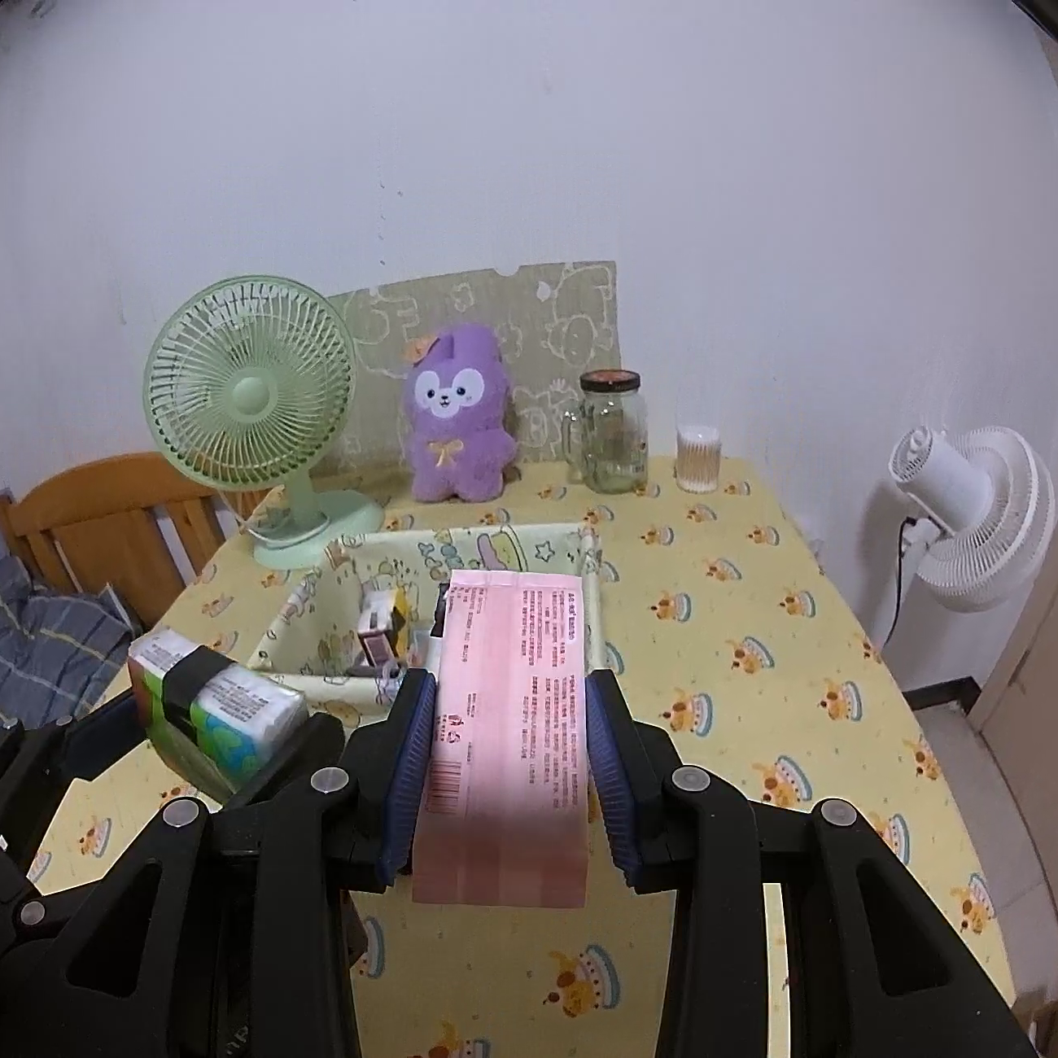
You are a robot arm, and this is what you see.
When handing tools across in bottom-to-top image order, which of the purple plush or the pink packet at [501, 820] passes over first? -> the pink packet
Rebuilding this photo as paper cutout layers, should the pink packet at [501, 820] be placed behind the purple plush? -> no
